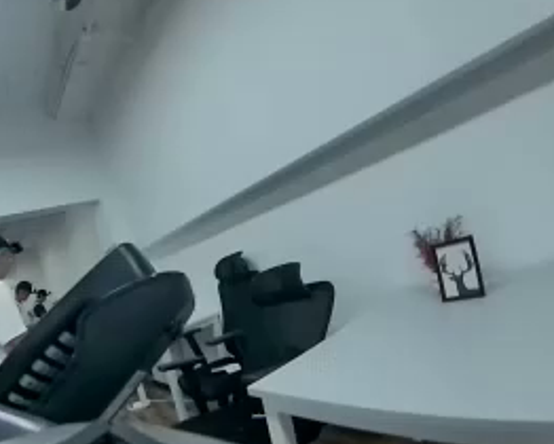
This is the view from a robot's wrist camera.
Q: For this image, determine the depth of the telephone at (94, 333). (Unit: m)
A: Approximately 0.130 m.
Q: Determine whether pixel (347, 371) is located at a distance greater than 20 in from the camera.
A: Yes.
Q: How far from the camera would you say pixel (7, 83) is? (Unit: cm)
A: It's 206.5 cm away.
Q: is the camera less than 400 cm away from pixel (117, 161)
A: Yes.
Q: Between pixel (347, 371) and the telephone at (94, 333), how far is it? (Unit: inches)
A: roughly 31.2 in
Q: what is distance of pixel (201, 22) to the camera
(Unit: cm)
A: It's roughly 179.3 cm from the lens.
